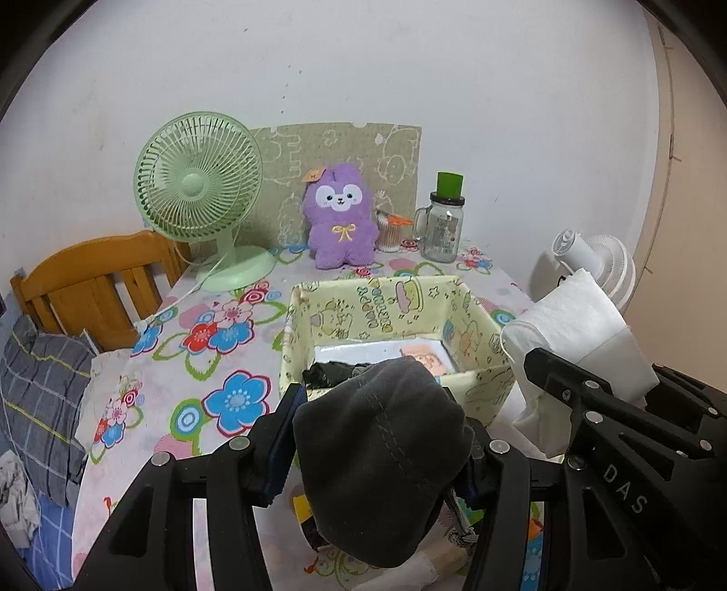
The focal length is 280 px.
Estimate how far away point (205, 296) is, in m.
0.46
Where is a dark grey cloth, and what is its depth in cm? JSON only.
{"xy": [385, 442], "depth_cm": 7.6}
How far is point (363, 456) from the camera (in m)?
0.08
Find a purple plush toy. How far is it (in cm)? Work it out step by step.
Pixel: (336, 204)
Edge pixels: (309, 221), (371, 211)
Apparent span = √((371 - 309)² + (221 - 211)²) = 63 px
True span ≈ 12.4 cm
Depth = focal length · true span / apparent span = 280 · 12.4 / 63 = 55.1 cm
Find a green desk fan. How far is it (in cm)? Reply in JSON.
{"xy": [198, 177], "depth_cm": 30.9}
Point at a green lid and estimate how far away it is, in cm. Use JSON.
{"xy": [448, 181], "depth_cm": 48.0}
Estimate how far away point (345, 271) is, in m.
0.53
